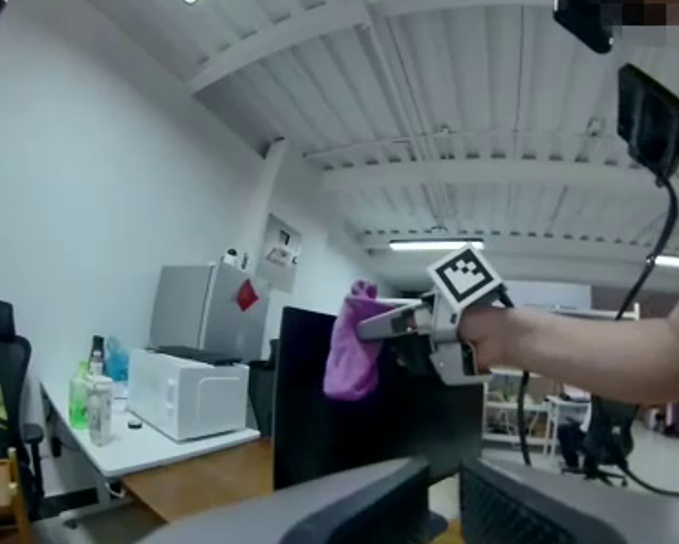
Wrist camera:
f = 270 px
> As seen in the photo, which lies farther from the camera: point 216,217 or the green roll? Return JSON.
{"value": null}
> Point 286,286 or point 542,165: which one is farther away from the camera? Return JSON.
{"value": "point 286,286"}
